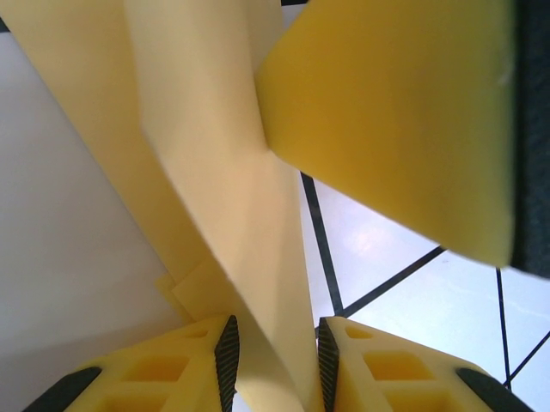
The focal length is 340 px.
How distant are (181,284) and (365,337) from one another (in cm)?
4.6

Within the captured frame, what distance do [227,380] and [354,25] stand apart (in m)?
0.080

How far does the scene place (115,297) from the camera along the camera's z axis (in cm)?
7.9

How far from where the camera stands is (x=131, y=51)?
70 millimetres

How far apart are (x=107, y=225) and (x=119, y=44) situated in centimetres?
3.9

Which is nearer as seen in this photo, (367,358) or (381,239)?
(367,358)

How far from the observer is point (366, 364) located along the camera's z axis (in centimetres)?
6.6

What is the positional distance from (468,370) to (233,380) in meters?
0.055

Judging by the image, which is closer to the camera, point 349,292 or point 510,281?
point 349,292

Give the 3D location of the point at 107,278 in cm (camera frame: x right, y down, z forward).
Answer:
(-3.8, 1.6, 7.8)

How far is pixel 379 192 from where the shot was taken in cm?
3.9

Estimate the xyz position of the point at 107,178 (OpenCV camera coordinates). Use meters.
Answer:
(-0.037, -0.006, 0.075)

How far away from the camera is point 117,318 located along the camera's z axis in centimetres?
8.0

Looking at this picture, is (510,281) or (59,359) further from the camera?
(510,281)

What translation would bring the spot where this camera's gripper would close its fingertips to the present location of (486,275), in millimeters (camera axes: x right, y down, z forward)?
(103, -1, 70)

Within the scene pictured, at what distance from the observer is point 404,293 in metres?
0.133

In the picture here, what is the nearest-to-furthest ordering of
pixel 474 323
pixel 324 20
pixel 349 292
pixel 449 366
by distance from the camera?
pixel 324 20 < pixel 449 366 < pixel 349 292 < pixel 474 323

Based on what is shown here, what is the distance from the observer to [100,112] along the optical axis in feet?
0.234

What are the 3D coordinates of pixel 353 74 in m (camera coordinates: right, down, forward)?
(0.009, -0.014, 0.037)

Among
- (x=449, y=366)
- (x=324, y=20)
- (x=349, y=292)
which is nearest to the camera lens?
(x=324, y=20)

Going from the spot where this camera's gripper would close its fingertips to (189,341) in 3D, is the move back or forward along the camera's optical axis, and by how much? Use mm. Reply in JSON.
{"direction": "back", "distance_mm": 19}

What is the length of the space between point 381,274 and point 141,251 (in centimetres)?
8.5

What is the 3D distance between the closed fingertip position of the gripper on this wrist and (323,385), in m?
0.020

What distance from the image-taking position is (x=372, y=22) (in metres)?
0.032

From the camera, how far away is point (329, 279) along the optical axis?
0.112m

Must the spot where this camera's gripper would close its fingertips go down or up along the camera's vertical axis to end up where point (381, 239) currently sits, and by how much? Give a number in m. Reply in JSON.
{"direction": "up", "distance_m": 0.023}

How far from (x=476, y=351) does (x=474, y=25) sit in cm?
18.5
